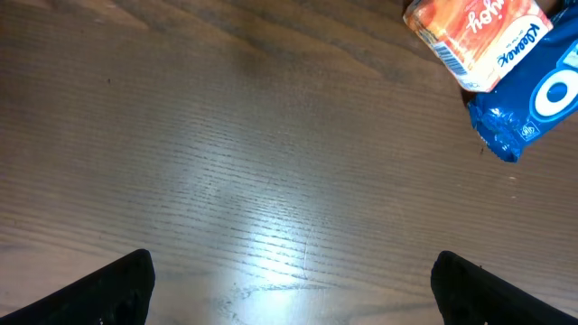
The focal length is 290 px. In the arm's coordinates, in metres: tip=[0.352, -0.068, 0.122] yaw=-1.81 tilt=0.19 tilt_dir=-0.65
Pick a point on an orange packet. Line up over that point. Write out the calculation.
Orange packet: at (480, 32)
Where the gripper would land: (276, 157)
Offset right in the picture ≈ 0.123 m
Offset up in the picture ≈ 0.087 m
Picture right, in the arm's axes = (cos(yaw), sin(yaw)) = (cos(-1.81), sin(-1.81)) = (-0.237, -0.972)
Picture up, in the arm's axes = (-sin(yaw), cos(yaw)) = (0.972, -0.237)
Move = offset right × picture right + offset up × picture up = 0.123 × (-0.237, -0.972) + 0.087 × (0.972, -0.237) = (0.055, -0.140) m
New position = tip + move = (0.352, -0.068) + (0.055, -0.140) = (0.407, -0.208) m
Distance to move = √(0.055² + (-0.140)²) = 0.150 m
Already lined up (within 0.02 m)? 0.150 ≥ 0.02, so no
